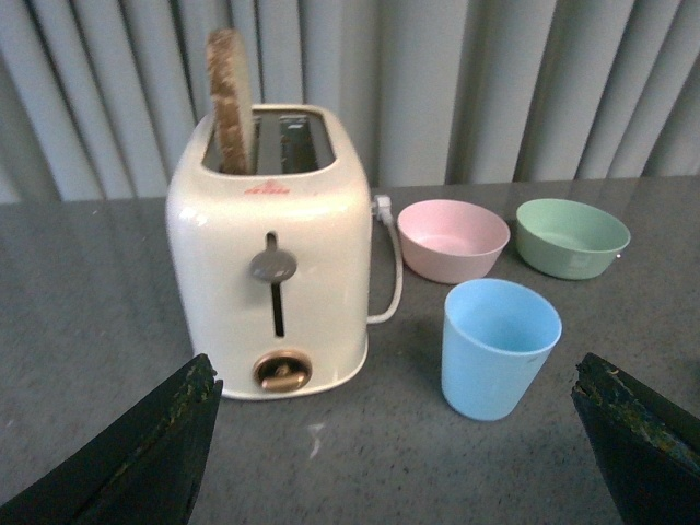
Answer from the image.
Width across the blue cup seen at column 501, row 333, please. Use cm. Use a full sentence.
The real-world width of the blue cup seen at column 501, row 333 is close to 6.8 cm.
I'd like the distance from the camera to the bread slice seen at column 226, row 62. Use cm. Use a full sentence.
Along the camera's viewing axis, the bread slice seen at column 226, row 62 is 26.6 cm out.
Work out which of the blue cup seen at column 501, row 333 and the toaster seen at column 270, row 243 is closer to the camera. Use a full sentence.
Of the toaster seen at column 270, row 243 and the blue cup seen at column 501, row 333, the one nearer the lens is the toaster.
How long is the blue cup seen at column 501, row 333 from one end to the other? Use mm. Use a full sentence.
The physical length of the blue cup seen at column 501, row 333 comes to roughly 100 mm.
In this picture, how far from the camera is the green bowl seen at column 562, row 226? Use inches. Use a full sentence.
From where the picture was taken, the green bowl seen at column 562, row 226 is about 20.9 in away.
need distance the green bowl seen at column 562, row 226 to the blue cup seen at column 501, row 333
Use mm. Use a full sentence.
The green bowl seen at column 562, row 226 and the blue cup seen at column 501, row 333 sit about 271 mm from each other.
